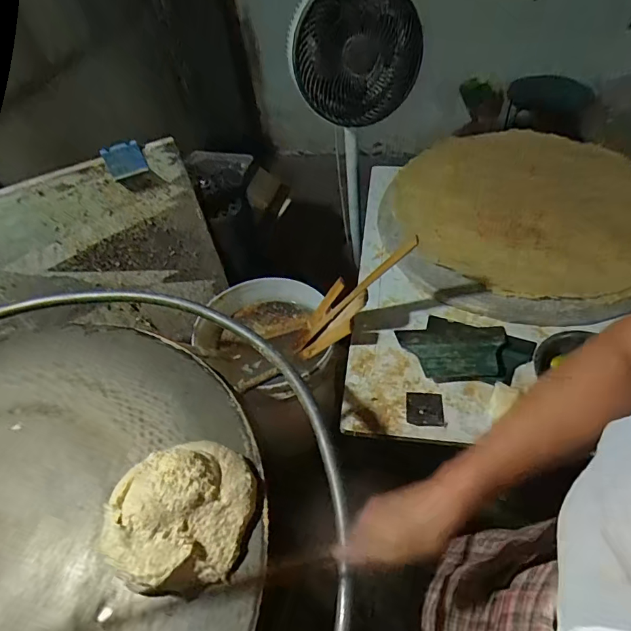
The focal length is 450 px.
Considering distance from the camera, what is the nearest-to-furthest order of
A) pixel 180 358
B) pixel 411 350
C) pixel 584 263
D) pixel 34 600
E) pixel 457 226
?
pixel 34 600 < pixel 180 358 < pixel 411 350 < pixel 584 263 < pixel 457 226

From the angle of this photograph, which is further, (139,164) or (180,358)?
(139,164)

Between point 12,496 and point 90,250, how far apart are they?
1.749 feet

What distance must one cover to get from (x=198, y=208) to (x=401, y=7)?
589 mm

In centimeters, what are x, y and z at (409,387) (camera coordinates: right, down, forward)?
(16.6, 12.6, 77.2)

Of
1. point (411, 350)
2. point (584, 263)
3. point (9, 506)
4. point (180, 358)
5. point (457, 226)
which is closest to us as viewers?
point (9, 506)

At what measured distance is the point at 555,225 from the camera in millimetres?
989

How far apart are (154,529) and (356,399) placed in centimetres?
40.5

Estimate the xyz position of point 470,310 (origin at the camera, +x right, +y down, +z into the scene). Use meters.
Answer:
(0.305, -0.008, 0.864)

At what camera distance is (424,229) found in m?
1.008

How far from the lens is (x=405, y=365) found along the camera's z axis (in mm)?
806

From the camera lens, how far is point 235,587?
1.420 feet

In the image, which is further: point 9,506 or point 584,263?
point 584,263

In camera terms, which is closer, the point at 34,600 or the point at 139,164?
the point at 34,600

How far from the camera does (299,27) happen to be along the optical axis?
927 millimetres

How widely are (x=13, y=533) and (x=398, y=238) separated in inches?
33.56

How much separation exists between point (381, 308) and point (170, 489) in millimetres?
572

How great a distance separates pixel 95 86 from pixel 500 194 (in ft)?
4.124

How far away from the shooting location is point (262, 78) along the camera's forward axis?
237.5 centimetres

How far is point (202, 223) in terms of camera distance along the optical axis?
999 millimetres

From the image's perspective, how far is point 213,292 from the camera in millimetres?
1088

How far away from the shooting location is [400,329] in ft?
2.830

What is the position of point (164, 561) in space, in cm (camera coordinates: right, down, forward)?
(-14.2, 23.4, 42.4)
